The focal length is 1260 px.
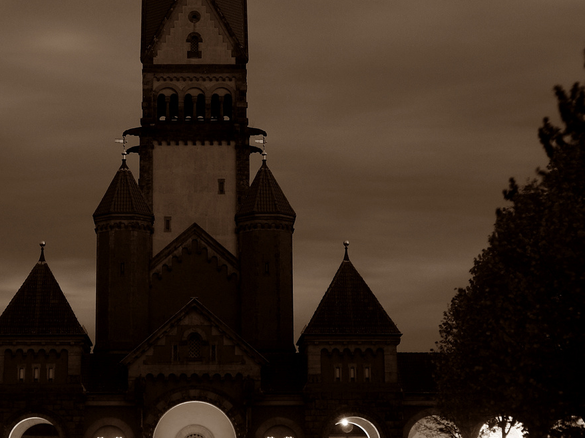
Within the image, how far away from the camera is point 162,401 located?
7833 centimetres

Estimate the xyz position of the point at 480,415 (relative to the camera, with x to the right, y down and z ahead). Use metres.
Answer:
(8.09, 8.48, 55.38)

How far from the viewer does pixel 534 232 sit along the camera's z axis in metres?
40.1

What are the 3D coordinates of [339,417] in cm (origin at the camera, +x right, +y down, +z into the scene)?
(290, 1251, 8033)

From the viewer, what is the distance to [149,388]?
78886mm

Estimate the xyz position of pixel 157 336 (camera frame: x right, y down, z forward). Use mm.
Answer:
(-8496, 7399, 79369)

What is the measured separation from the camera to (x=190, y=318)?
261ft

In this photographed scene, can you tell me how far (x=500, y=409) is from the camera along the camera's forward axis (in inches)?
1765

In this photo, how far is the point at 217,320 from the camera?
79.6m

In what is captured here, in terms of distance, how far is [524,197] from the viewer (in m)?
43.4

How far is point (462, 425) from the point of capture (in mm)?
59856

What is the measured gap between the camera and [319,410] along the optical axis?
8044cm
